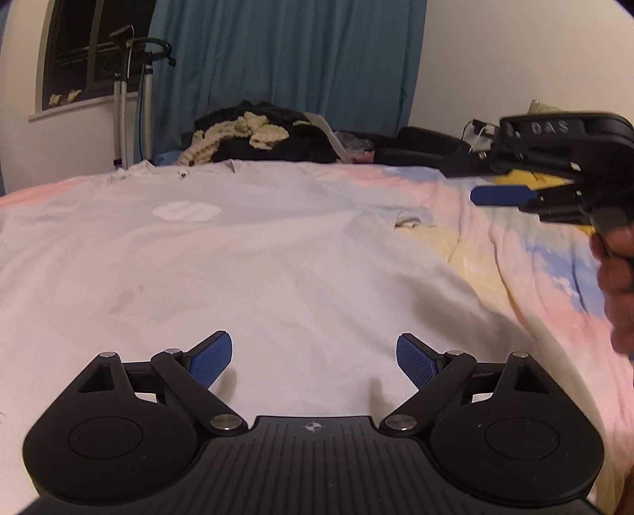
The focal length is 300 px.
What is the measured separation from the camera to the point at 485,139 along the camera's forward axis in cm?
135.0

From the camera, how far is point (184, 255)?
29.1 cm

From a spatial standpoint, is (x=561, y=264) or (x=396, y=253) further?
(x=561, y=264)

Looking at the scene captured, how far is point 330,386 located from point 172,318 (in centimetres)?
12.9

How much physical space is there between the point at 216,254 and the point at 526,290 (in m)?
0.416

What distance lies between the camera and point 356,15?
1.313m

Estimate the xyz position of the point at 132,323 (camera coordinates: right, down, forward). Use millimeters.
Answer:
(-139, 45, 195)

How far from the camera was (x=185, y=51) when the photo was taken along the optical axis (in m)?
1.100

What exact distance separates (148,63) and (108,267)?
1.117m

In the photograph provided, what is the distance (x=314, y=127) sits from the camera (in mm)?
1270

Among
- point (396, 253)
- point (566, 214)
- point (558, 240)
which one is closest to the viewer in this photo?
point (566, 214)

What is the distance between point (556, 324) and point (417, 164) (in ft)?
3.465

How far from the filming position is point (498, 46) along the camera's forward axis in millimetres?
1049

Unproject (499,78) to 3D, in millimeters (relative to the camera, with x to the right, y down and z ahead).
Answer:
(1013, -1016, 1136)

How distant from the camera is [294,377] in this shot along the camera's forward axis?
0.187 m

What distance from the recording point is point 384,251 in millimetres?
339

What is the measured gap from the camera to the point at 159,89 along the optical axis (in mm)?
1142

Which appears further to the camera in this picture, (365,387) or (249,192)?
(249,192)

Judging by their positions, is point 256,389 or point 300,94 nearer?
point 256,389

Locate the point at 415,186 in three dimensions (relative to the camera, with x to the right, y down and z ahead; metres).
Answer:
(0.235, -0.180, 0.638)

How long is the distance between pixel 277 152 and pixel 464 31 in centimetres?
144.4

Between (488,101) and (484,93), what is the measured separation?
5.7cm

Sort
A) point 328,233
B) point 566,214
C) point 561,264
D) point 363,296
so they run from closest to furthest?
point 566,214
point 363,296
point 328,233
point 561,264
